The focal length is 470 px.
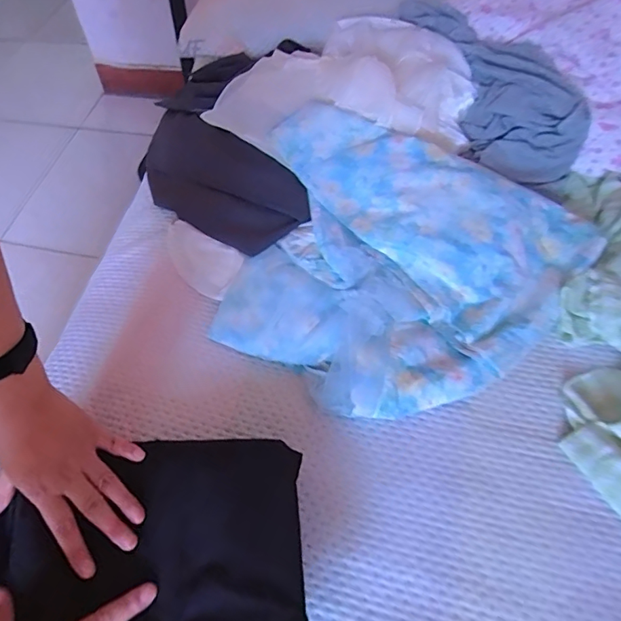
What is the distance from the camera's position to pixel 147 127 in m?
1.629

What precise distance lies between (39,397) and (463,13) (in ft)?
2.628

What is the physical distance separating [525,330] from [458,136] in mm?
292

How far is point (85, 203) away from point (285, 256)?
1.477 m

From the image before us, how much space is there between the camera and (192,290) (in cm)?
62.4

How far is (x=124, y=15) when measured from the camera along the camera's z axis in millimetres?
1384

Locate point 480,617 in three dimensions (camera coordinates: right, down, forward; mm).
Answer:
(144, 265, 473)

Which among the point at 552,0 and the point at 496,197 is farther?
the point at 552,0

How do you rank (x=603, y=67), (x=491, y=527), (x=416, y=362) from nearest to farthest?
(x=491, y=527), (x=416, y=362), (x=603, y=67)

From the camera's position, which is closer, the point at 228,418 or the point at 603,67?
the point at 228,418

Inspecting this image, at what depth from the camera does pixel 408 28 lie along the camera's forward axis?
2.359 ft

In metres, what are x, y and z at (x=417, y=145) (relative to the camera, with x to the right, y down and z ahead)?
(0.137, -0.218, 0.620)

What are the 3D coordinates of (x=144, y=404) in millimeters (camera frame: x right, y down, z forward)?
(-193, 107, 539)

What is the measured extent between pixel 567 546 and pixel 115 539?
42.0 centimetres

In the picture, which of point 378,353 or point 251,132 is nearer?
point 378,353

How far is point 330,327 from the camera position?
0.590m

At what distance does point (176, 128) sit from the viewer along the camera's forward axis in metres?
0.755

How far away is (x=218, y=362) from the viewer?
0.580m

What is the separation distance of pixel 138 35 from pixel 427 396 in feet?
4.866

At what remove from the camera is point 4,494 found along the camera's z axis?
451 mm

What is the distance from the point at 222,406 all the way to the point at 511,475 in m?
0.308

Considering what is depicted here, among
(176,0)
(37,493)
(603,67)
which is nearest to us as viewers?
(37,493)

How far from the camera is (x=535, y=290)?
0.613 meters
